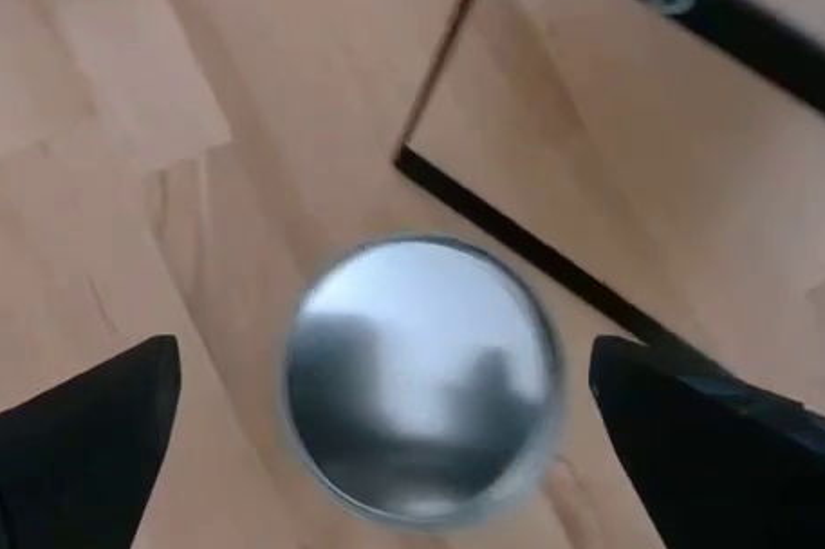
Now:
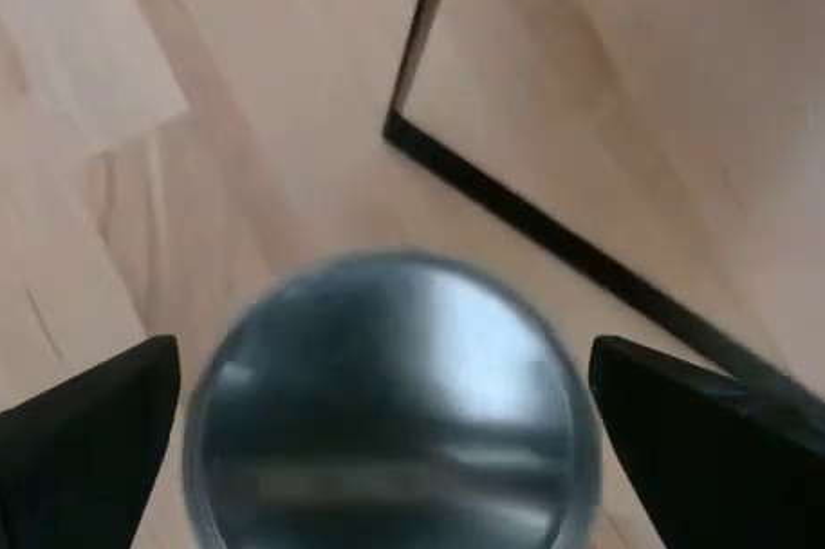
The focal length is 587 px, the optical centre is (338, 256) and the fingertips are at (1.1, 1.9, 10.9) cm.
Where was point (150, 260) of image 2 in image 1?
[196, 258]
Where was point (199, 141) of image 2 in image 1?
[240, 164]
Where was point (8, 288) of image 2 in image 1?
[73, 278]
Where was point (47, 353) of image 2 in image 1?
[103, 330]
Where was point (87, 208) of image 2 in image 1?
[144, 215]
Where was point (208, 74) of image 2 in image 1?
[249, 111]
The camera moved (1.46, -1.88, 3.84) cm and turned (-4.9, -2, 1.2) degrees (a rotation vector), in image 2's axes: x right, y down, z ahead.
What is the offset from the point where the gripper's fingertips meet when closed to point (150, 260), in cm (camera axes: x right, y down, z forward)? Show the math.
Match in image 1: (196, 258)
Lens distortion: small
Without the rotation = (196, 258) rotated by (4.9, 2, -1.2) degrees = (217, 211)
Disparity in x = 217 - 150 = 67 px
Pixels from centre = 217 - 338 = -121 px
Depth = (focal length · move right - pixels from centre · move ahead) / disparity = (587 · 1.46 - (-121) · 3.84) / 67 = (857.02 - (-464.64)) / 67 = 1321.66 / 67 = 19.7 cm
Right of the camera = (x - centre x) · depth / focal length = (150 - 338) · 19.7 / 587 = -6.3 cm
Down from the camera = (y - centre y) · depth / focal length = (260 - 256) · 19.7 / 587 = 0.1 cm
From the fingertips = (right, down, depth) - fingertips = (-6.3, 0.1, 19.7) - (1.1, 1.9, 10.9) = (-7.4, -1.8, 8.8) cm
Between the fingers? no
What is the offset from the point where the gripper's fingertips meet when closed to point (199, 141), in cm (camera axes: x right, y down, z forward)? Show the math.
Match in image 1: (240, 164)
Lens distortion: small
Without the rotation = (240, 164) rotated by (4.9, 2, -1.2) degrees = (257, 114)
Disparity in x = 257 - 199 = 58 px
Pixels from centre = 257 - 338 = -81 px
Depth = (focal length · move right - pixels from centre · move ahead) / disparity = (587 · 1.46 - (-81) · 3.84) / 58 = (857.02 - (-311.04)) / 58 = 1168.06 / 58 = 20.1 cm
Right of the camera = (x - centre x) · depth / focal length = (199 - 338) · 20.1 / 587 = -4.8 cm
Down from the camera = (y - centre y) · depth / focal length = (141 - 256) · 20.1 / 587 = -3.9 cm
From the fingertips = (right, down, depth) - fingertips = (-4.8, -3.9, 20.1) - (1.1, 1.9, 10.9) = (-5.9, -5.8, 9.2) cm
Between the fingers? no
